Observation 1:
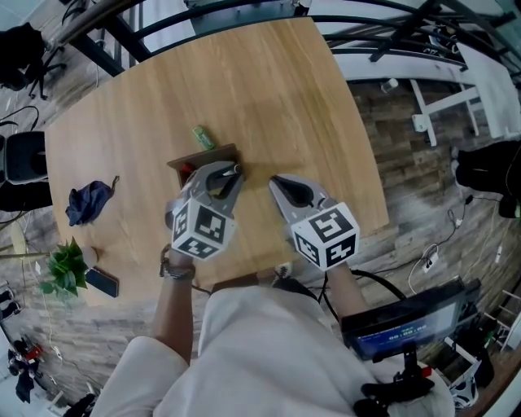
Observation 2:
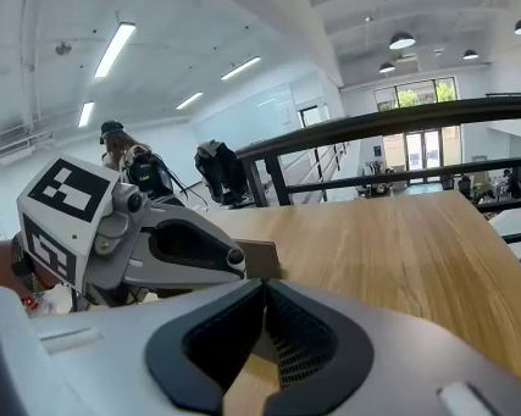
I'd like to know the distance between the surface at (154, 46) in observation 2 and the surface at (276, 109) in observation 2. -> 3.47m
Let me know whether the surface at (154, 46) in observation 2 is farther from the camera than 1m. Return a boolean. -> true
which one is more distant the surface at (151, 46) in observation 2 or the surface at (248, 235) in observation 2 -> the surface at (151, 46) in observation 2
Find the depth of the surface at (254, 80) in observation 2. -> 4.71m
